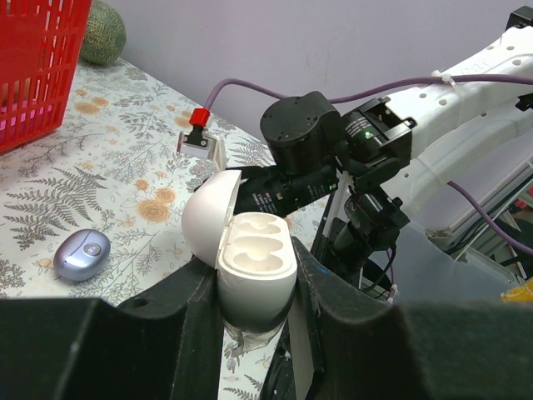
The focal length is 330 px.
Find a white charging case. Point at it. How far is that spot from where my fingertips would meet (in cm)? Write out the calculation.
Where the fingertips would meet: at (256, 242), depth: about 14.9 cm
White charging case: at (246, 245), depth: about 10.4 cm
Forward = object depth - fingertip depth = 10.4 - 14.9 = -4.5 cm
Right of the fingertips: about -0.3 cm
Down from the fingertips: about -0.5 cm
Total distance = sqrt(forward^2 + right^2 + down^2) = sqrt((-4.5)^2 + (-0.3)^2 + (-0.5)^2) = 4.5 cm
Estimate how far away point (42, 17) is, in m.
0.355
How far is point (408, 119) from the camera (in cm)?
33.7
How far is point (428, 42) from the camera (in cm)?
61.6
